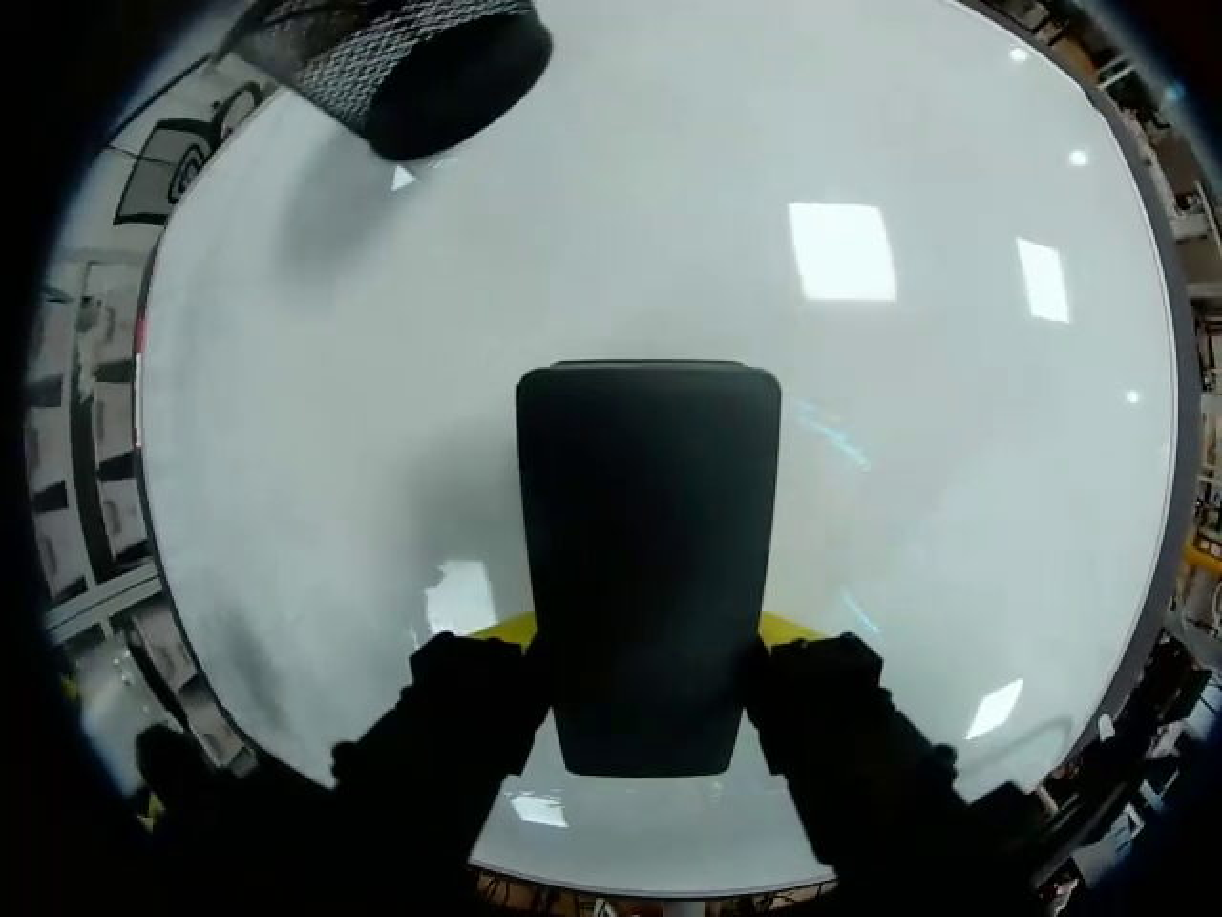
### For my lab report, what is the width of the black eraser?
50 mm.

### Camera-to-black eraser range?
78 mm.

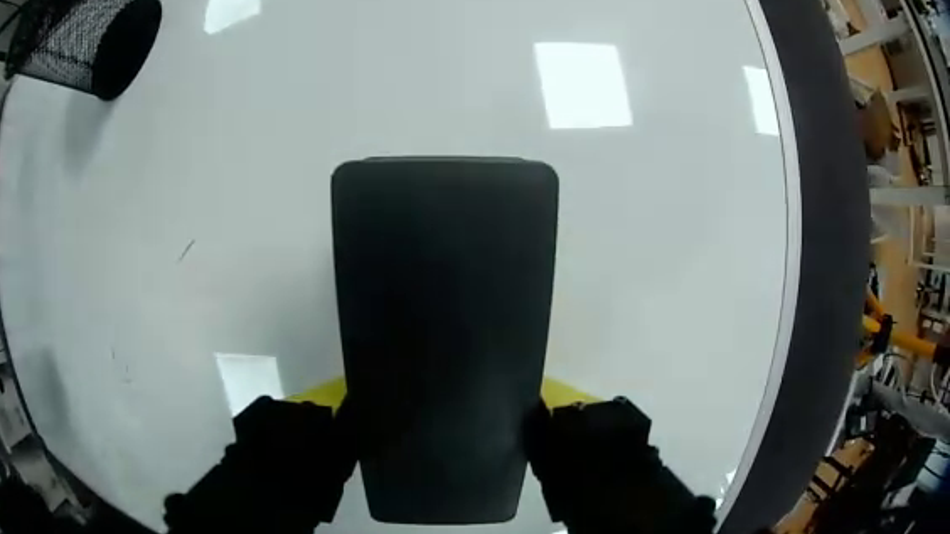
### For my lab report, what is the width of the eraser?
49 mm.

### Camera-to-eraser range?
79 mm.

